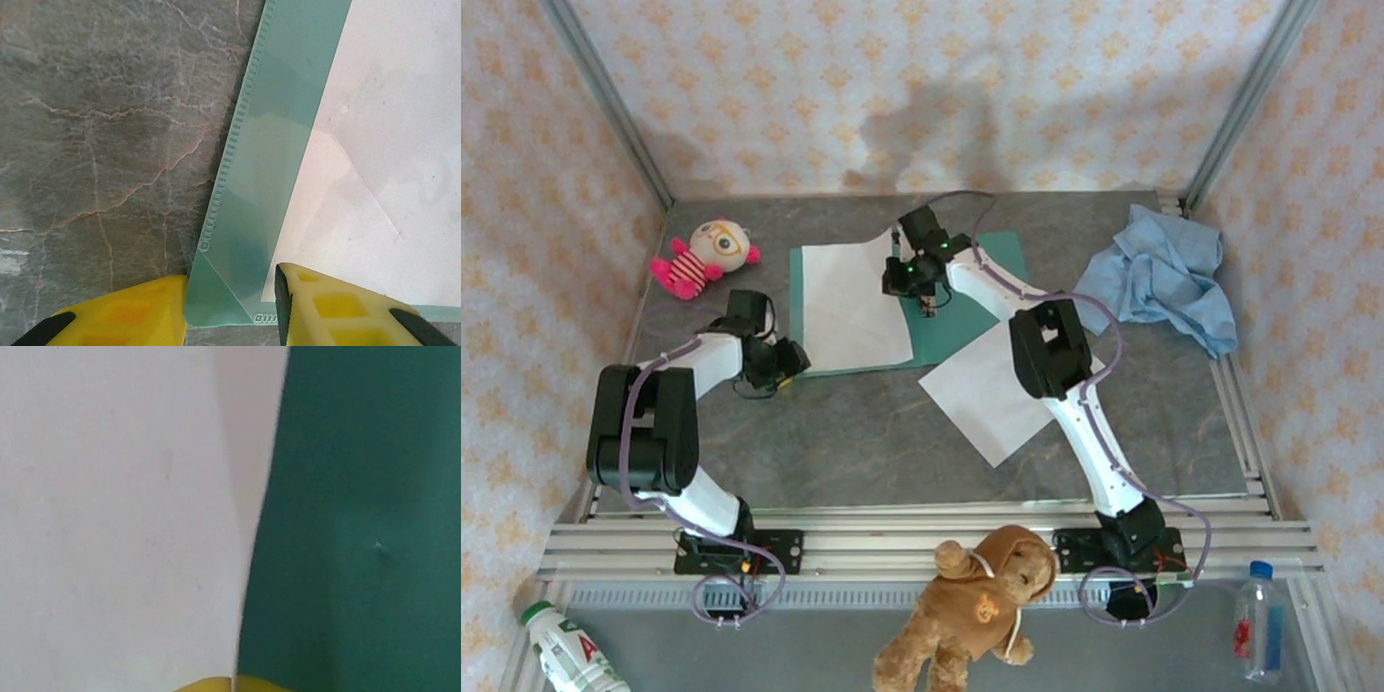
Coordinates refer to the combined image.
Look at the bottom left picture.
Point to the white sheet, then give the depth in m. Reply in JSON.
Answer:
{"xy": [65, 451], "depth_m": 0.135}

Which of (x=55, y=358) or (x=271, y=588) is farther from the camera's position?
(x=55, y=358)

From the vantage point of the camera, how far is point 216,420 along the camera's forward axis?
0.110 m

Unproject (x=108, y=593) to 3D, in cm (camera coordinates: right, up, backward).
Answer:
(-3.0, -1.8, -12.9)

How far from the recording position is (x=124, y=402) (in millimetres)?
124

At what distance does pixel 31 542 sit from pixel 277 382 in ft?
0.266

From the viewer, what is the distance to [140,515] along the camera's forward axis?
0.123 metres

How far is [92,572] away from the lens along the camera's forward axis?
0.131 meters

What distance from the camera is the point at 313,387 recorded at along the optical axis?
9.9 cm

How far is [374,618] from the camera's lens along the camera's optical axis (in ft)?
0.315

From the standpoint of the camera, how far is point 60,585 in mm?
138

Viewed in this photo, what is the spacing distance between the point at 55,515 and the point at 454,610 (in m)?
0.097

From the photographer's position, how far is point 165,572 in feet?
0.394

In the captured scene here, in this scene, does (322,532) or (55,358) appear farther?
(55,358)

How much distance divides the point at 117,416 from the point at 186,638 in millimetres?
54

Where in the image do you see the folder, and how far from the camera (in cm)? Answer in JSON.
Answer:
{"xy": [433, 451], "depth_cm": 8.9}

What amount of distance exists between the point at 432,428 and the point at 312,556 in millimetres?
32

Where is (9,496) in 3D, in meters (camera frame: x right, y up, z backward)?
(-0.061, 0.006, -0.147)

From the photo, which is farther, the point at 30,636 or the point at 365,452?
the point at 30,636
